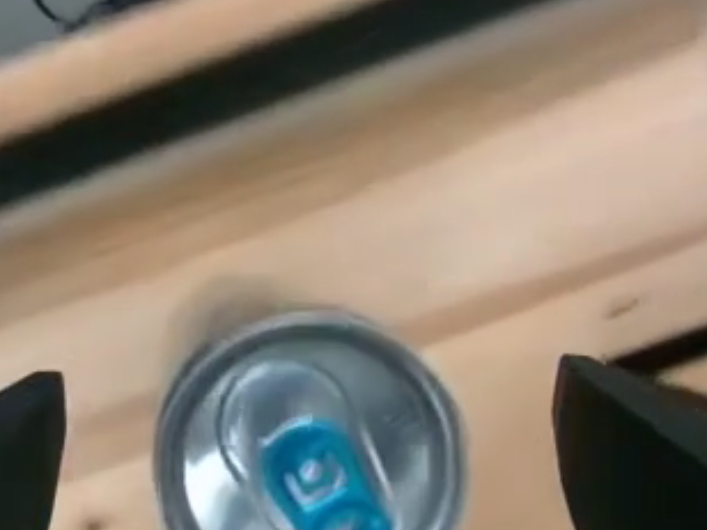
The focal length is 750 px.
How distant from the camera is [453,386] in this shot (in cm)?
26.5

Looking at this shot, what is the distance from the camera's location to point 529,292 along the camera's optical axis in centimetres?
27.0

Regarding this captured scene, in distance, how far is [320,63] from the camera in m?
0.249

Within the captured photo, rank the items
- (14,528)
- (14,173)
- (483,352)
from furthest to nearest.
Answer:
(483,352) → (14,173) → (14,528)

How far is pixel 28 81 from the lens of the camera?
0.758ft

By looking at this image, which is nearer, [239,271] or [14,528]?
[14,528]

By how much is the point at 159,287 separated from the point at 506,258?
118 millimetres

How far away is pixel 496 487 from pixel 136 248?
149 millimetres

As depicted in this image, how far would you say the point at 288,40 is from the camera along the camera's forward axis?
0.246m

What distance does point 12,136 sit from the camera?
230mm

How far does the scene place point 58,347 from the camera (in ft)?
0.776

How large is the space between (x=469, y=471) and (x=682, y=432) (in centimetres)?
19.0

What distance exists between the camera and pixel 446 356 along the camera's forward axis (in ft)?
0.868

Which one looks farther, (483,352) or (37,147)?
(483,352)

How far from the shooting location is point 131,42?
0.238m

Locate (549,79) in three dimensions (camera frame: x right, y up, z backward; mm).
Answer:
(65, 63, -270)

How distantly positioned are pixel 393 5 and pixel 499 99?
1.90 inches

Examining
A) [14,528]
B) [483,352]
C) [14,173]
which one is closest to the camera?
[14,528]

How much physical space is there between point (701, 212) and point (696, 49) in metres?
0.056

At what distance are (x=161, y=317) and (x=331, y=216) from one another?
6.7cm

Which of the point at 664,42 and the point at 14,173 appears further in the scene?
the point at 664,42

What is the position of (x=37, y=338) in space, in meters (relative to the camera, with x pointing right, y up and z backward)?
(-0.105, -0.025, -0.235)

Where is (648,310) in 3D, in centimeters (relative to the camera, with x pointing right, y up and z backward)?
(9.9, -1.6, -27.9)
